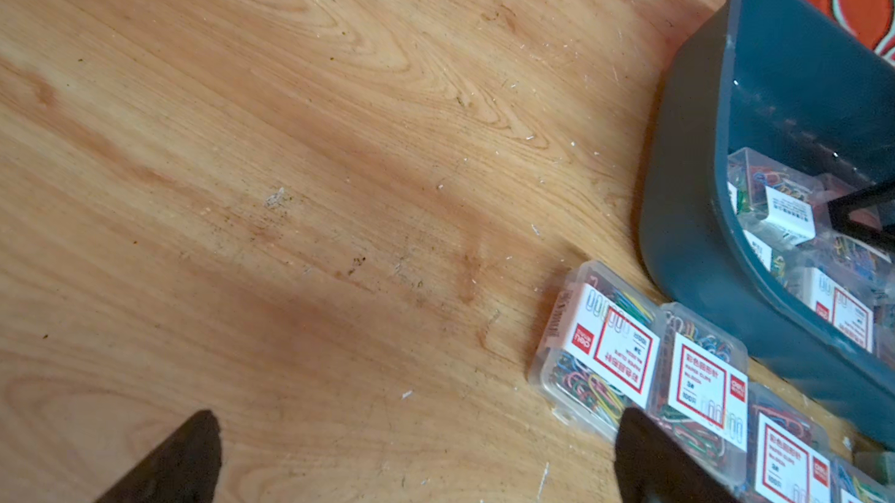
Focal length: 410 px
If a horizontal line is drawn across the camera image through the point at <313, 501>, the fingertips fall above it.
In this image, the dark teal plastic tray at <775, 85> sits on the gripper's right.
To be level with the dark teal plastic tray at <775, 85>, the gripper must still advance 27.8 cm.
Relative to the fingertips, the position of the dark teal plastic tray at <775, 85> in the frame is higher.
